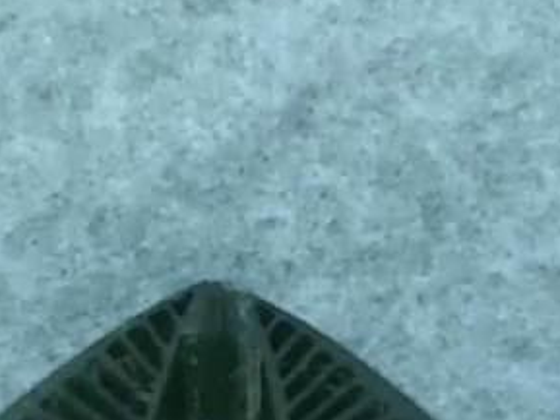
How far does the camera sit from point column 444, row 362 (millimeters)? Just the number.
128

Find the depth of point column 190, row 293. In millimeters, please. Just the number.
123

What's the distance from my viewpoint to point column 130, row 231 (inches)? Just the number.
5.1

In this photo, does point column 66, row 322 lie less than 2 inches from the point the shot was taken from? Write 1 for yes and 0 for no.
0

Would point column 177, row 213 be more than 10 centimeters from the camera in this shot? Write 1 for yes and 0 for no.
1

